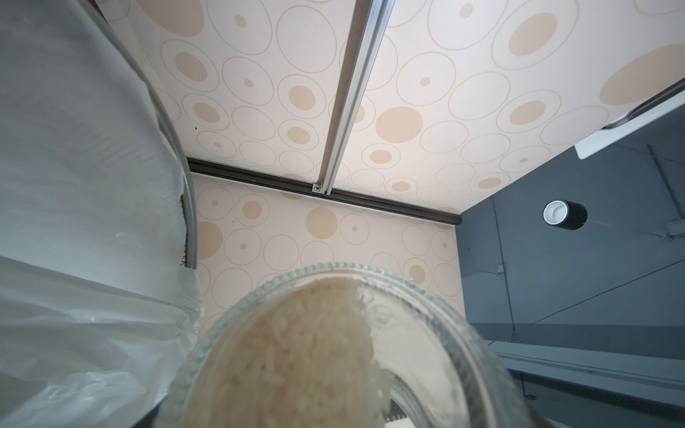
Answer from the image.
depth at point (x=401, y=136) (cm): 58.2
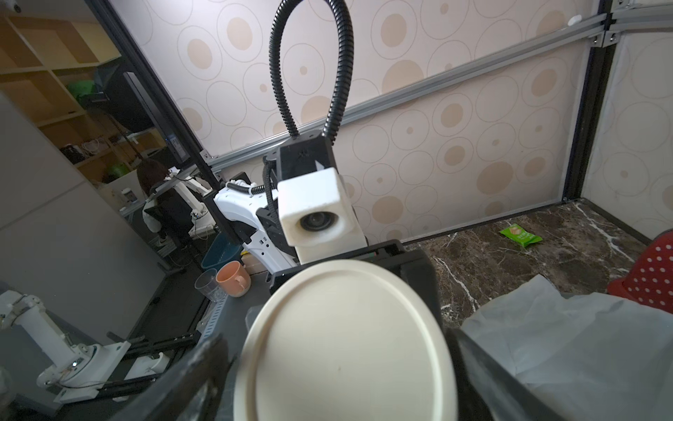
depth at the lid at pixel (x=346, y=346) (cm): 8.2
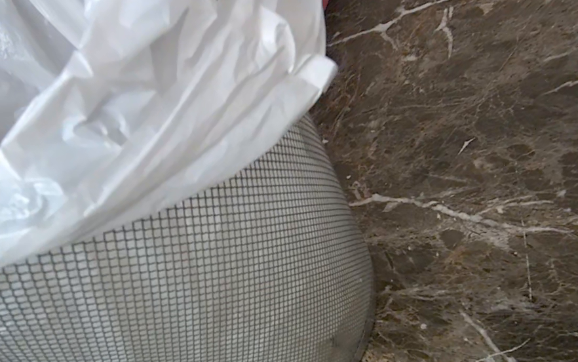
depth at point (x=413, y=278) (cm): 35.0
